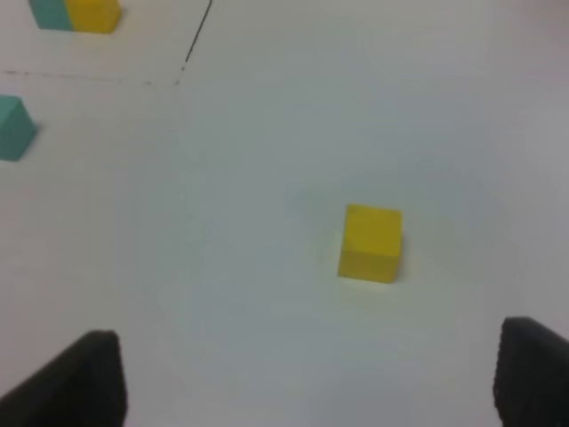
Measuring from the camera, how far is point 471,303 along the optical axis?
391 mm

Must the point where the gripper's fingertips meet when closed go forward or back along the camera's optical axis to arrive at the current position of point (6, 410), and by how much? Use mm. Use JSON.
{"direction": "back", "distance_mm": 35}

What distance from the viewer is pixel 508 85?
54.4cm

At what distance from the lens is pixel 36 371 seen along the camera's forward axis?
1.127ft

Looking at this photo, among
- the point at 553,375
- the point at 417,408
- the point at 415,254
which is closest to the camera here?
the point at 553,375

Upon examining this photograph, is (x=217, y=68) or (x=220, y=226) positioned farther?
(x=217, y=68)

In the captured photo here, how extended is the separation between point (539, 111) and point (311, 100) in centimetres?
21.7

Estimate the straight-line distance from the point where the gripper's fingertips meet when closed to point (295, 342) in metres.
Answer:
0.26

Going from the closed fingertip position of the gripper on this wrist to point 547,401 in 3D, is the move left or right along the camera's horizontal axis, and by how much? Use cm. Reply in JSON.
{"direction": "right", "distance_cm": 4.7}

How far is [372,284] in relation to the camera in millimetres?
398

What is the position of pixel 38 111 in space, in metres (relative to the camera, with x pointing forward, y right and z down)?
(0.505, -0.229, -0.095)

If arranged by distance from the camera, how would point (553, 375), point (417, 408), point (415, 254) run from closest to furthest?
point (553, 375) < point (417, 408) < point (415, 254)

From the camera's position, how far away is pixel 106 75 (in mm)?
540

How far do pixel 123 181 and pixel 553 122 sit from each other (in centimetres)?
39.5

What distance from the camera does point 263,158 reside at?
0.47 meters

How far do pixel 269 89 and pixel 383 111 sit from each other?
113mm

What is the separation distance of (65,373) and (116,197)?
14.22 inches

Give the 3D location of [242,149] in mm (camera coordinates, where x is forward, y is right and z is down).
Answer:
(481, -39, -57)

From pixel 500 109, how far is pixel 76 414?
19.85 inches

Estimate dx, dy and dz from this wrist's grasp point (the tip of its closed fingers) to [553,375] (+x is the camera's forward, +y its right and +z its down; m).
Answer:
(-0.019, 0.047, 0.000)

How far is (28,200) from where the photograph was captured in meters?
0.44

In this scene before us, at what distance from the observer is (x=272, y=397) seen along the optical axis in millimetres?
345

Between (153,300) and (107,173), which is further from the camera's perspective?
(107,173)

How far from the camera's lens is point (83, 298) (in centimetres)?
38.5

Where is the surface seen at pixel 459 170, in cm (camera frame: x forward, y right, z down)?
(47.2, 15.0, -3.8)

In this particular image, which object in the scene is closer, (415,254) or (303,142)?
(415,254)

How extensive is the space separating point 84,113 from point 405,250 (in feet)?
1.03
